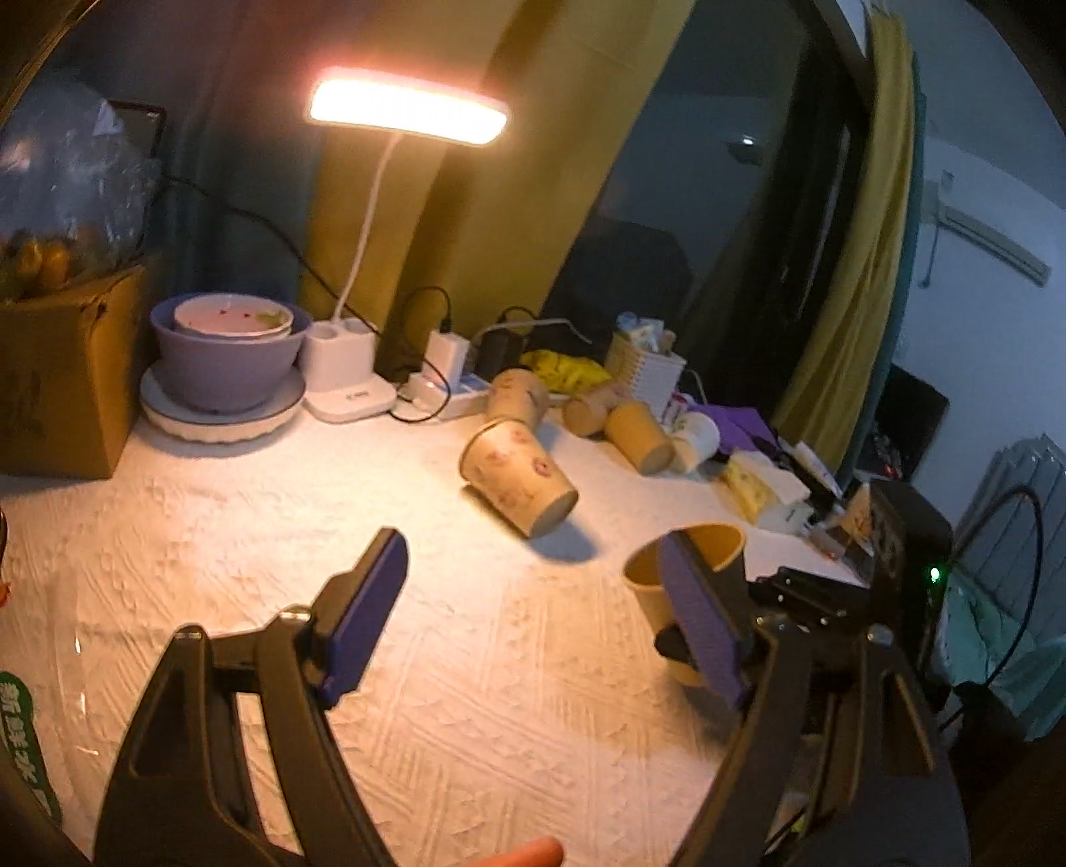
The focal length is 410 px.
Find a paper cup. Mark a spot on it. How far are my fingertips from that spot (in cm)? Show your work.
Where the fingertips would meet: at (529, 539), depth ~ 13.1 cm
Paper cup: at (505, 461), depth ~ 31.6 cm
Forward = object depth - fingertip depth = 31.6 - 13.1 = 18.5 cm
Right of the fingertips ~ -1.9 cm
Down from the fingertips ~ -1.2 cm
Straight-line distance = sqrt(forward**2 + right**2 + down**2) = sqrt(18.5**2 + (-1.9)**2 + (-1.2)**2) = 18.6 cm
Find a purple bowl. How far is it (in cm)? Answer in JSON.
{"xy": [212, 374], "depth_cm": 25.4}
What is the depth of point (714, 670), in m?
0.073
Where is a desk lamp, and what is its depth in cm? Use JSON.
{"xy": [346, 389], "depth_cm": 40.8}
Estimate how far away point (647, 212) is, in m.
0.748
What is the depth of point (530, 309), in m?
0.564
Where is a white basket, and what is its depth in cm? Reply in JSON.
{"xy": [649, 374], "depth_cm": 60.8}
